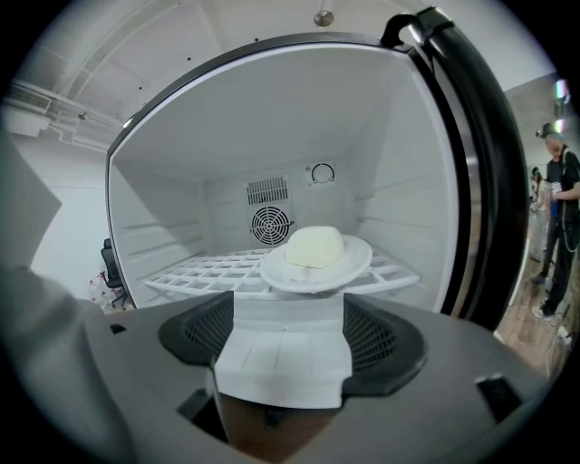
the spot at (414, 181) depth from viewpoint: 9.1cm
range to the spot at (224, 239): 31.2cm
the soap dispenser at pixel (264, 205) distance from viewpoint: Not visible
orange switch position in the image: Orange switch not visible
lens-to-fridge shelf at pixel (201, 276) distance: 16.0cm
